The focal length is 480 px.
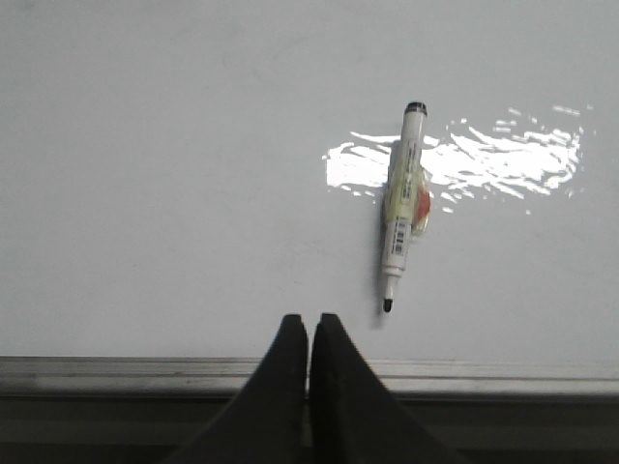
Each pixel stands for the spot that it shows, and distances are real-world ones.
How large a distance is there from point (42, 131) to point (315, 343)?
0.321 m

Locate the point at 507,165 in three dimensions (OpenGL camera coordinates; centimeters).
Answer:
(14.1, 3.4, -34.2)

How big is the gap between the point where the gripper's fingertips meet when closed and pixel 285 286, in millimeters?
191

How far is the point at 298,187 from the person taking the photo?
33.2 centimetres

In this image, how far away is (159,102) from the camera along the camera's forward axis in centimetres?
35.3

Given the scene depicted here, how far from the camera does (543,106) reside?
0.360 m

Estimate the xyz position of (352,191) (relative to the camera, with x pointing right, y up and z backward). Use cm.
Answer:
(3.0, 1.5, -33.1)

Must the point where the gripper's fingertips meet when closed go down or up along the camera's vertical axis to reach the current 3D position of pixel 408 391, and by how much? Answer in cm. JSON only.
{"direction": "down", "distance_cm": 7.1}

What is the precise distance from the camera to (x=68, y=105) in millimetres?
350

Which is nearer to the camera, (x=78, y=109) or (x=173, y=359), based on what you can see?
(x=173, y=359)

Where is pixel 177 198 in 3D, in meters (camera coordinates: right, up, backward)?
(-0.090, 0.010, -0.326)

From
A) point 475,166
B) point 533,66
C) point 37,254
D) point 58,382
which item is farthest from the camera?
point 533,66

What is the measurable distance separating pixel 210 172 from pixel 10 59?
0.596 feet

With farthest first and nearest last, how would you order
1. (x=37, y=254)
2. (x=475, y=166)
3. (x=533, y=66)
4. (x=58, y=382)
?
(x=533, y=66), (x=475, y=166), (x=37, y=254), (x=58, y=382)

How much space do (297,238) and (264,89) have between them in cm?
12.1

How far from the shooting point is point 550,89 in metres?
0.366

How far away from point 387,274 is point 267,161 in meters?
0.116

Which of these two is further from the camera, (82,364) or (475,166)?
(475,166)

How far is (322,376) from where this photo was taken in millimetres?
87

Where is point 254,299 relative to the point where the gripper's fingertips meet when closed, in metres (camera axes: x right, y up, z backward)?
(-0.035, -0.022, -0.186)

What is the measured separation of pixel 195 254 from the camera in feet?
1.023

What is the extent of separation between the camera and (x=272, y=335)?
0.295 metres

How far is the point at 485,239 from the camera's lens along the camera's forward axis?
322 millimetres

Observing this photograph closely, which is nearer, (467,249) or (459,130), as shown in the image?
(467,249)

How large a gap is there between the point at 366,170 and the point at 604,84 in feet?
0.656

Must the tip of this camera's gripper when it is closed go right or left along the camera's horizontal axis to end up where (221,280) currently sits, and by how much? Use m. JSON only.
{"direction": "left", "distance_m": 0.057}

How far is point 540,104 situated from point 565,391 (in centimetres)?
20.3
